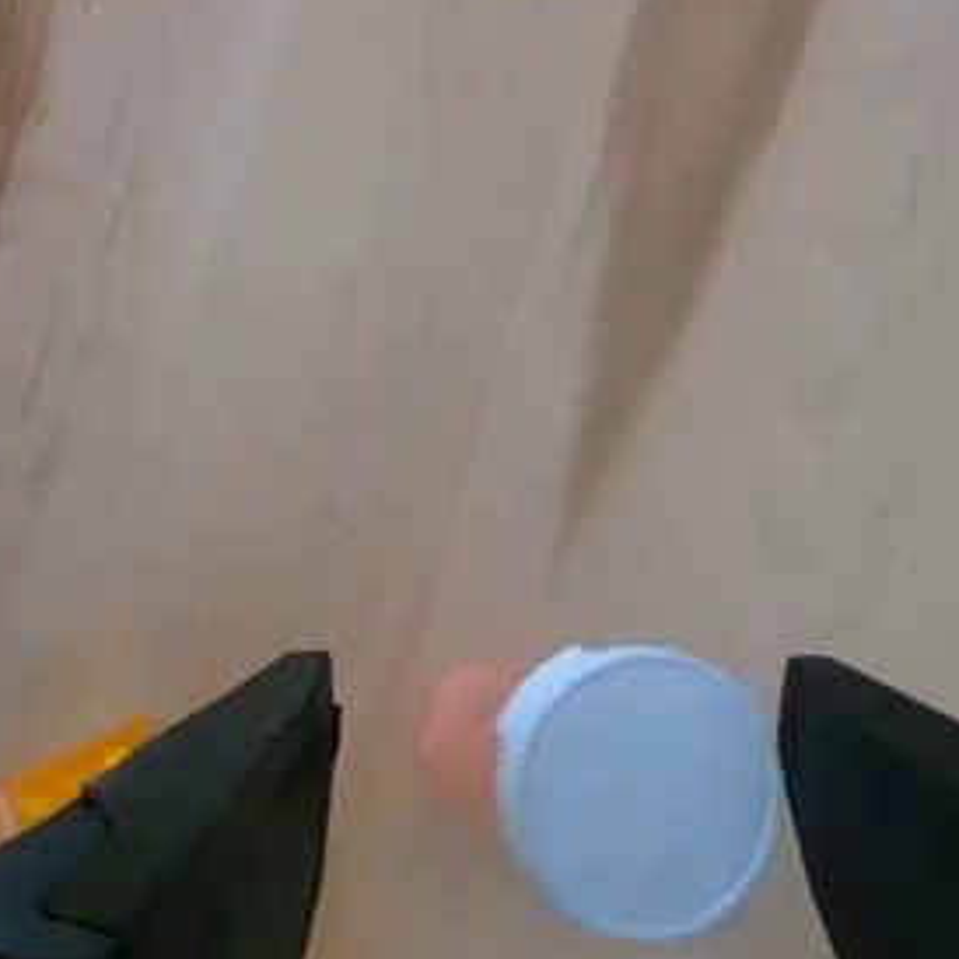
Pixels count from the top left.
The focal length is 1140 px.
[request] How wide must the gripper open to fit around the white cap, in inches?
[reply] The white cap is roughly 0.9 in across.
